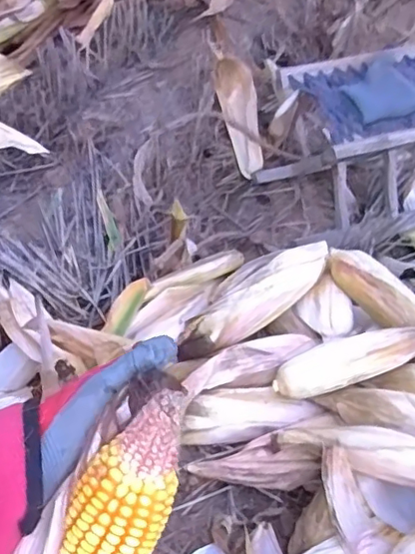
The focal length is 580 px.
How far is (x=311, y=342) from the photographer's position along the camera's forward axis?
0.847 metres

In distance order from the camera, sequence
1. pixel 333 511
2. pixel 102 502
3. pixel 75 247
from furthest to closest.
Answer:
pixel 75 247, pixel 333 511, pixel 102 502

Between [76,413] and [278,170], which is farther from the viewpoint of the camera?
[278,170]

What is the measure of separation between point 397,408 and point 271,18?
938mm

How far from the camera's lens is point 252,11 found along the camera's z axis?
137.0 cm

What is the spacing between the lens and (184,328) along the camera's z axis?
2.789 ft

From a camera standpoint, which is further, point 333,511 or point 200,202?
point 200,202

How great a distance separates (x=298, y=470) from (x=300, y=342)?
0.616 ft

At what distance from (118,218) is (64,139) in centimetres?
20.7

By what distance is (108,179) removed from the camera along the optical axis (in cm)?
100.4

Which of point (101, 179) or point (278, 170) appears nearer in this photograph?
point (101, 179)

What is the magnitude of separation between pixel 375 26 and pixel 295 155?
2.005 ft

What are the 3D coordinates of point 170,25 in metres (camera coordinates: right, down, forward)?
(-0.086, -0.518, 1.326)

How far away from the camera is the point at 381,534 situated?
2.247 ft

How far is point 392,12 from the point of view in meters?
1.632

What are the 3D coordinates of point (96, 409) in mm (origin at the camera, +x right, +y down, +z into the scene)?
(-64, 77, 320)

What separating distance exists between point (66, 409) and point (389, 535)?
53.0 centimetres

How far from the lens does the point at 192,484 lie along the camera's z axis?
762mm

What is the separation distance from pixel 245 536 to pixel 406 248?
0.618 m

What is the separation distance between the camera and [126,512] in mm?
271

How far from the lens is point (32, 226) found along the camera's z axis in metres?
0.940

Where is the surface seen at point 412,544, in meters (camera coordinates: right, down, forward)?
(0.231, 0.303, 0.636)

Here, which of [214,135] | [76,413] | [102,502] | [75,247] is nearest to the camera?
[102,502]
